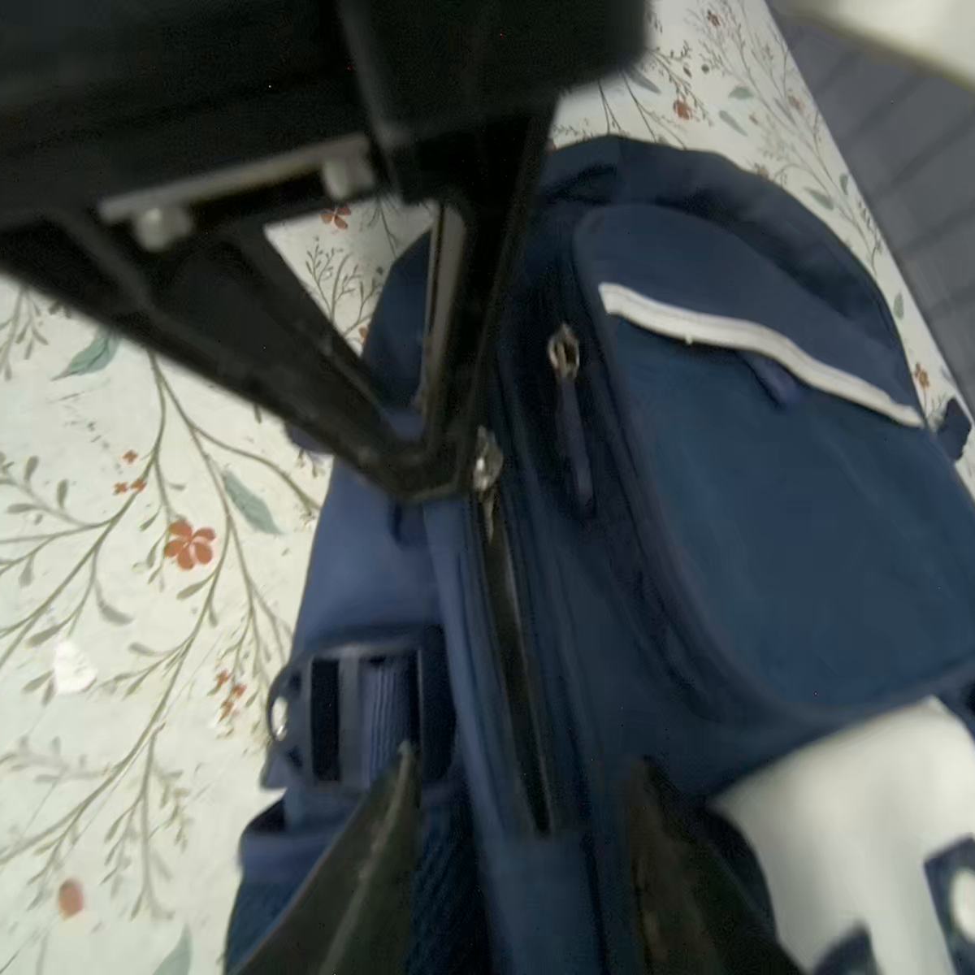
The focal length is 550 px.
If the frame stays fixed, which way must the picture move to put the bag at (777,587) in the centre, left or right?
left

To find the bag at (777,587) in a copy of this photo flipped top-to-bottom, should you look on the left or right?
right

